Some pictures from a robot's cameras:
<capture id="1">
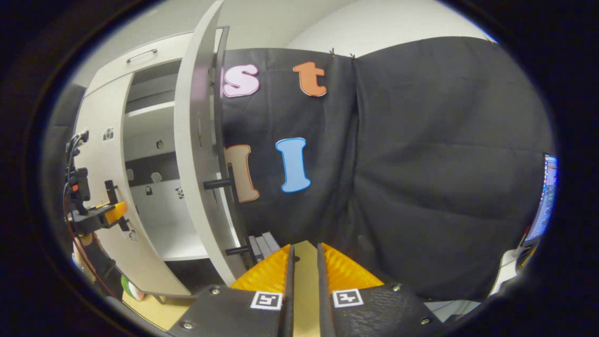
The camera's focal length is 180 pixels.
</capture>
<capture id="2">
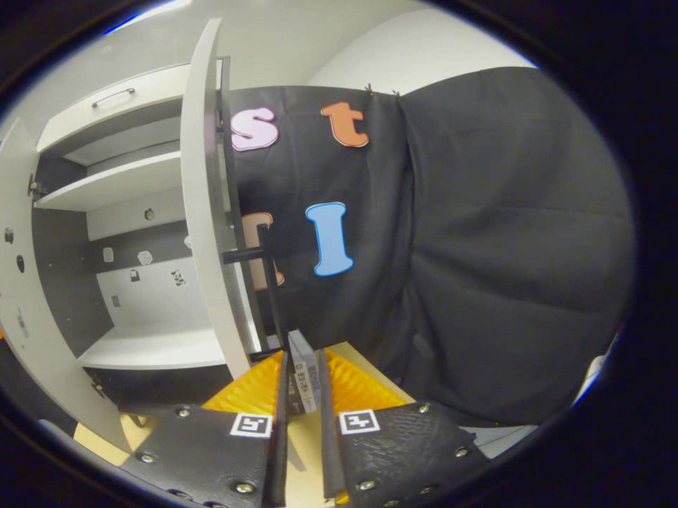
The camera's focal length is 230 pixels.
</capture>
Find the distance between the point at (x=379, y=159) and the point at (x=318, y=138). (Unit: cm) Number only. 26.6
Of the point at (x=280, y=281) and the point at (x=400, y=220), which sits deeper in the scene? point at (x=400, y=220)
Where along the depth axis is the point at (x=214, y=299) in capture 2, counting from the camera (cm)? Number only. 12.0
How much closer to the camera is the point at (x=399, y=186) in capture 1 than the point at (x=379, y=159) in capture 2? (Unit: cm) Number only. 14.8
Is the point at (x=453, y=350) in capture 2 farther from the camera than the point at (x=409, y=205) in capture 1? yep
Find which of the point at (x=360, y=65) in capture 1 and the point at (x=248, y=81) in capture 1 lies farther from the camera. point at (x=360, y=65) in capture 1
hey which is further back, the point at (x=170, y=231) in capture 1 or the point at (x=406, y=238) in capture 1 point at (x=406, y=238) in capture 1
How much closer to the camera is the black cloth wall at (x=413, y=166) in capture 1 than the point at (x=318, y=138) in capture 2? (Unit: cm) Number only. 13.8
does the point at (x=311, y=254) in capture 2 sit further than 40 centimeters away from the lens yep
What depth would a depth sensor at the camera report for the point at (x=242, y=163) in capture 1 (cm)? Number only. 77.0
